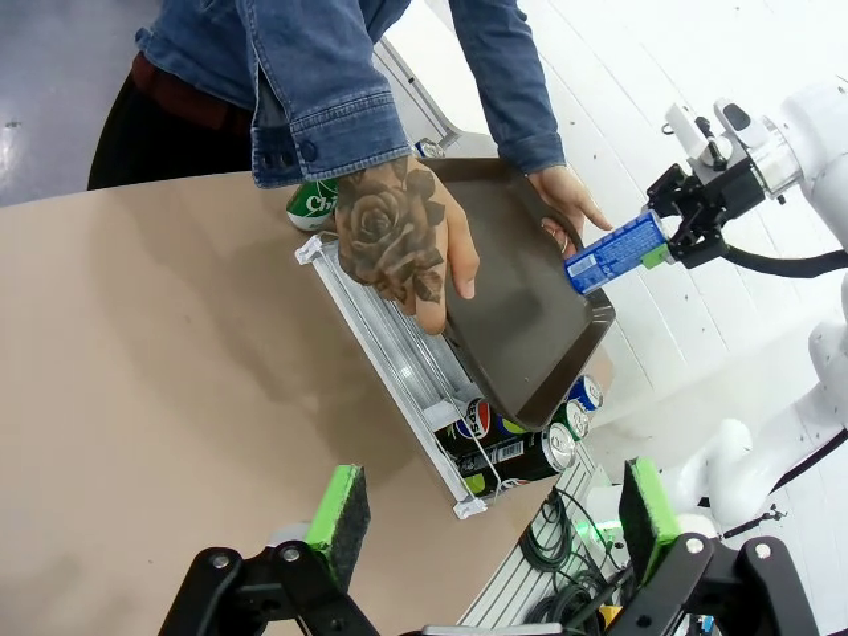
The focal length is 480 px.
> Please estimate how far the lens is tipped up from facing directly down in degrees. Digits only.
53
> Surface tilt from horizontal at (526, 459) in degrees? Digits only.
86
